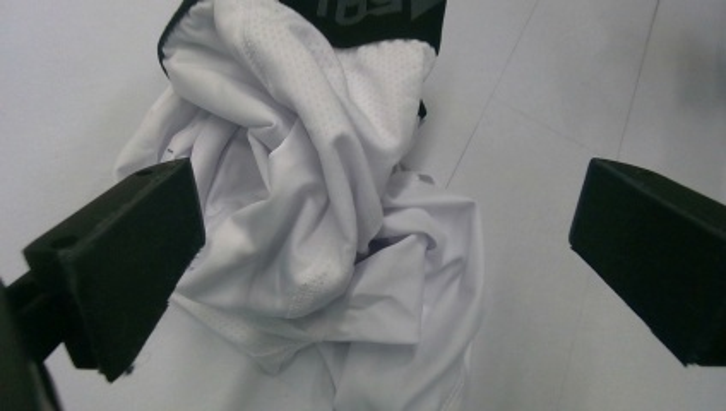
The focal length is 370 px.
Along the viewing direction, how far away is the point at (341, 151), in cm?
around 11.6 cm

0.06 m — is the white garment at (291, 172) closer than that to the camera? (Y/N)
N

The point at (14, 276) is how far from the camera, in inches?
around 6.4 in

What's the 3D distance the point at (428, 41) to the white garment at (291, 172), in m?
around 0.077 m

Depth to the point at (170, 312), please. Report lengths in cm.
around 16.6 cm

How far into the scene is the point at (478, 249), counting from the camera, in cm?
around 15.1 cm

